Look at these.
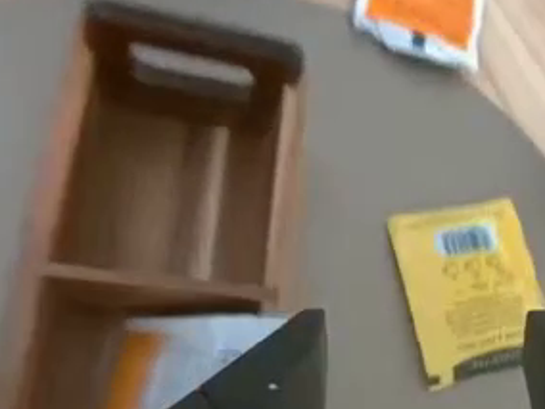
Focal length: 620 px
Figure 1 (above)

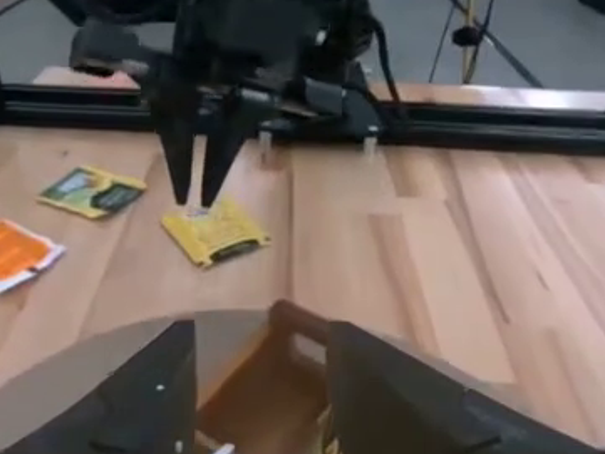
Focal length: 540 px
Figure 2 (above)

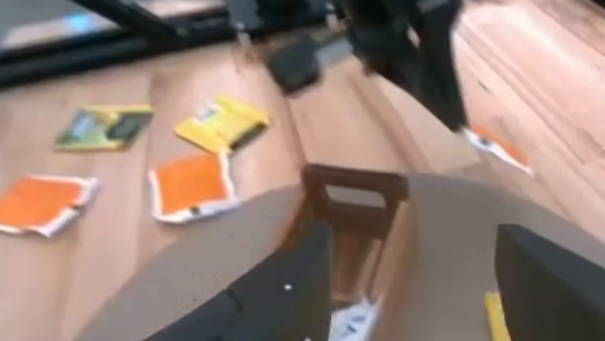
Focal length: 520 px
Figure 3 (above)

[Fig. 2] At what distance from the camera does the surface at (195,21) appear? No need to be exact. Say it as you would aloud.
Twelve inches

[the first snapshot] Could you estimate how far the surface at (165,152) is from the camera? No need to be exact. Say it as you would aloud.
Ten inches

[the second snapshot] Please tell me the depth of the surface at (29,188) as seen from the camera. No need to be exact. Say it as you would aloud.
Eighteen inches

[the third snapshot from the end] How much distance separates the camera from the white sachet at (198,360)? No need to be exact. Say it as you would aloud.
Seven inches

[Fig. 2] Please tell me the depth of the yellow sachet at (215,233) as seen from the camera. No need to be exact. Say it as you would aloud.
Seventeen inches

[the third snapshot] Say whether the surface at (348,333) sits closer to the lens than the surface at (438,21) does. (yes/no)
Yes

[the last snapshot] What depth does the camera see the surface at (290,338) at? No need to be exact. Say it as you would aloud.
Three inches

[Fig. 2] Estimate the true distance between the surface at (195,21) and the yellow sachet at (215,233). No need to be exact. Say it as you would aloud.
Seven inches

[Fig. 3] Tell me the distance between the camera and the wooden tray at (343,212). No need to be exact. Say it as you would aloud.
Fourteen inches

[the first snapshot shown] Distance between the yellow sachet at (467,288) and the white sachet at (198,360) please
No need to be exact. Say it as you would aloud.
Five inches

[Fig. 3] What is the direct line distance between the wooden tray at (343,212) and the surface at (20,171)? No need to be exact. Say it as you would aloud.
Thirteen inches

